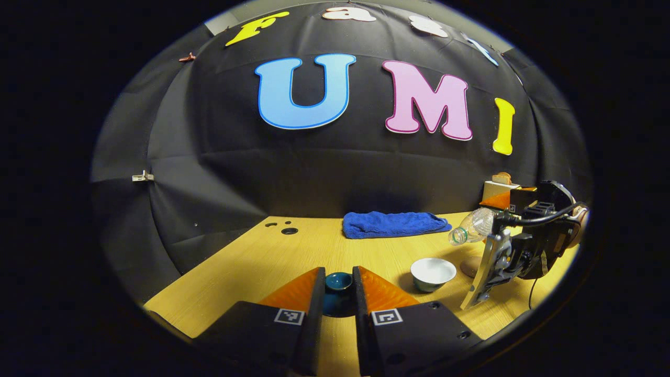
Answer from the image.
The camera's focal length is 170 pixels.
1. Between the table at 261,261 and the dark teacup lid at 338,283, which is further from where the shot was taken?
table
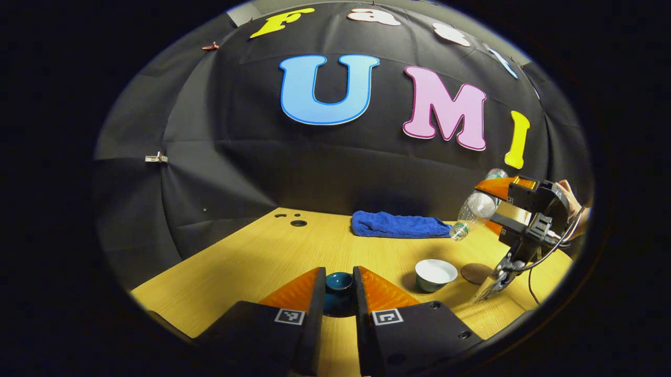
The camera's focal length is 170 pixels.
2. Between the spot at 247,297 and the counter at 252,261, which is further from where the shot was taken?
counter at 252,261
